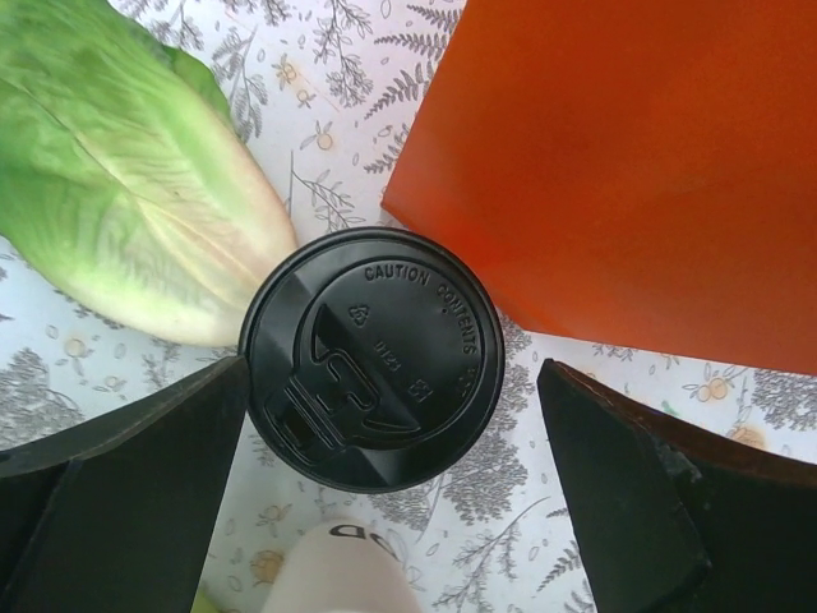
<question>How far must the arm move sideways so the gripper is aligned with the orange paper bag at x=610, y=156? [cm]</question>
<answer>4.3 centimetres to the right.</answer>
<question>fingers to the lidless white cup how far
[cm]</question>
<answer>10.5 centimetres.</answer>
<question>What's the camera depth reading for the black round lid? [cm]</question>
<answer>14.3 centimetres.</answer>
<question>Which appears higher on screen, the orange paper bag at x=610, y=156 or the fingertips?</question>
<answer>The orange paper bag at x=610, y=156.</answer>
